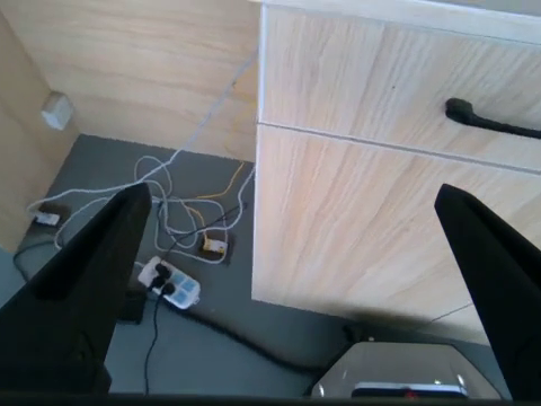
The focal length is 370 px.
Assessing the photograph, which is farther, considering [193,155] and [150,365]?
[193,155]

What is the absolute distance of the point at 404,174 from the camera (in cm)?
39.5

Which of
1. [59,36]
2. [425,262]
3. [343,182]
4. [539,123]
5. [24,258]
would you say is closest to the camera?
[539,123]

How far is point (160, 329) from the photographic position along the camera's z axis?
3.033 feet

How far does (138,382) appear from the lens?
871 mm

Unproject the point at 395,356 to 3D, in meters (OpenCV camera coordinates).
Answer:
(0.254, 0.313, 0.762)

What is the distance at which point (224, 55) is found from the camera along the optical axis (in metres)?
0.823

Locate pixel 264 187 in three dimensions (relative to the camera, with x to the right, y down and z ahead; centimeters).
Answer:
(-0.7, -1.9, 46.3)

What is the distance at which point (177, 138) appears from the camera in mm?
1092

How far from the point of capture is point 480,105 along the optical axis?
0.302m

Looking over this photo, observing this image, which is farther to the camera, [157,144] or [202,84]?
[157,144]

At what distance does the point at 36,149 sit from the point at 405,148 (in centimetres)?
97.0

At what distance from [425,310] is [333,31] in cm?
68.3

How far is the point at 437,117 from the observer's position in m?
0.321

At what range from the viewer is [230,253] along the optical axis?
101.9 centimetres

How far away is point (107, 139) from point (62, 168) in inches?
6.00

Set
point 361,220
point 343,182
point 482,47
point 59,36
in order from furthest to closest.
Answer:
point 59,36 > point 361,220 > point 343,182 > point 482,47

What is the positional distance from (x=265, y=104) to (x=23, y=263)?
0.924 metres

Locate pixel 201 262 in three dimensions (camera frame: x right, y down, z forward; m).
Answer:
(-0.184, 0.158, 1.002)

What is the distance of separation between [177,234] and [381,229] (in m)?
0.654

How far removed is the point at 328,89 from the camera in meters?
0.315

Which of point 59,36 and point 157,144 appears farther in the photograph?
point 157,144

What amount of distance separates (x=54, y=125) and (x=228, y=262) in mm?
601
